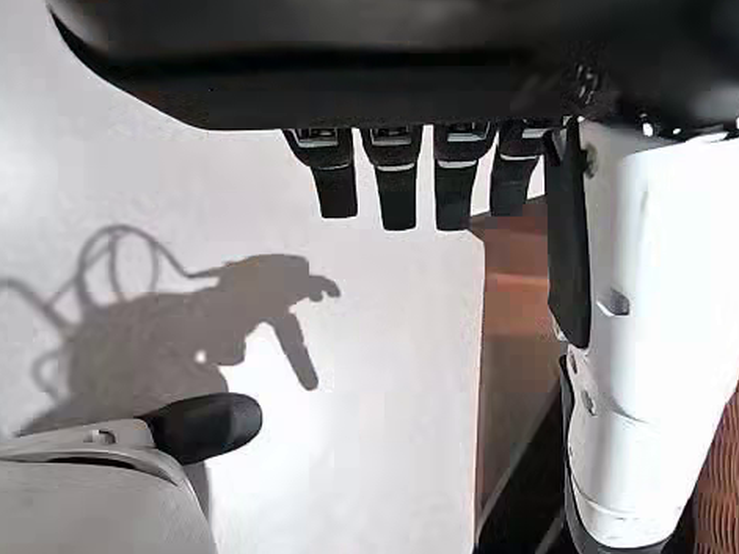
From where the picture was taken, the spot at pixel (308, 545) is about 58.1 cm away.
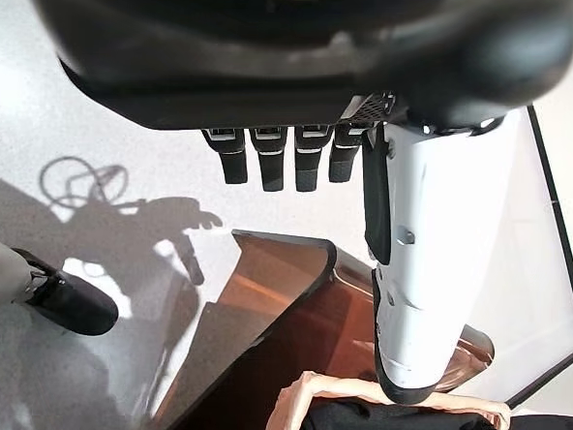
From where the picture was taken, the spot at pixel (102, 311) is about 45.6 cm away.
